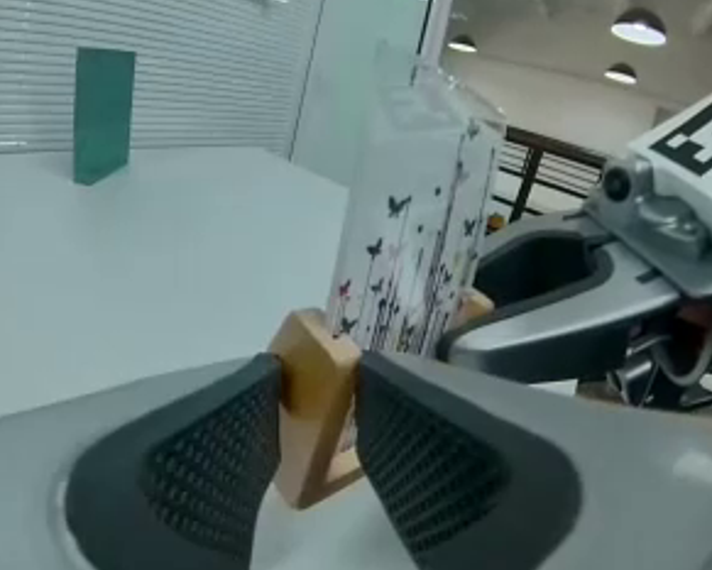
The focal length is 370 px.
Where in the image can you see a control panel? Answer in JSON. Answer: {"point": null}
